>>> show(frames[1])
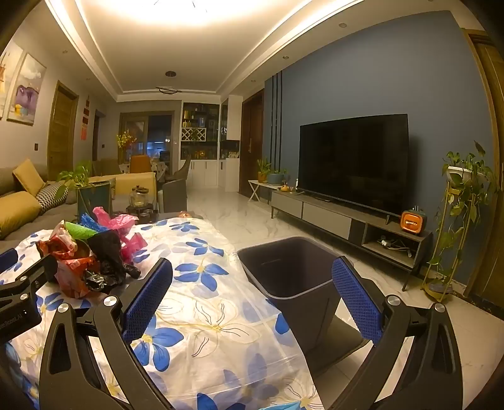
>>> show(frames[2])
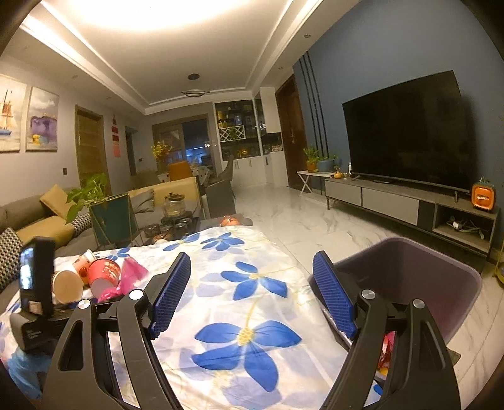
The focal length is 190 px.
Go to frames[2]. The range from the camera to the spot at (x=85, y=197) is 0.5m.
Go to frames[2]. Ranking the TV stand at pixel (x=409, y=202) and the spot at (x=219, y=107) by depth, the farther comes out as the spot at (x=219, y=107).
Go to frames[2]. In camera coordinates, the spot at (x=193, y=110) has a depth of 4.4m.
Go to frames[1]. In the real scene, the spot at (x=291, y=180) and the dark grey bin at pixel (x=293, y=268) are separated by 2.3m, point to point.
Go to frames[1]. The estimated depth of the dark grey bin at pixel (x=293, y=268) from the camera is 0.5m.
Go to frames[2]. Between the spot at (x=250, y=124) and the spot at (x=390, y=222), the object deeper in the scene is the spot at (x=250, y=124).
